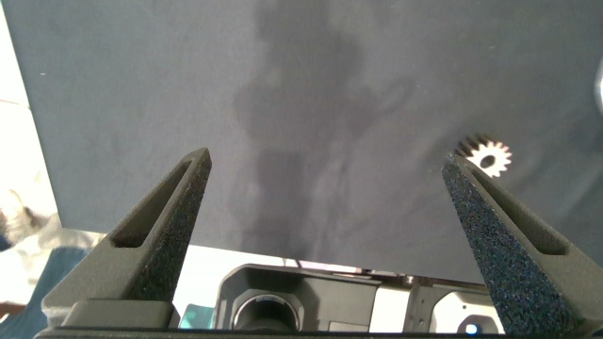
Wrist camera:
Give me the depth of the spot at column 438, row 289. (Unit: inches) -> Around 19.0 in.
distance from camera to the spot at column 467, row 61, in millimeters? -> Around 273 mm.
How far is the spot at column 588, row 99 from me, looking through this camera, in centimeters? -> Around 28.7 cm.
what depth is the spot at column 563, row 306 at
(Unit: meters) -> Around 0.065 m.
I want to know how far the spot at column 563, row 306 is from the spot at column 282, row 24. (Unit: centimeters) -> Around 25.8 cm.
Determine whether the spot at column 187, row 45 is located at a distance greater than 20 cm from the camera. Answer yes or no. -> Yes.
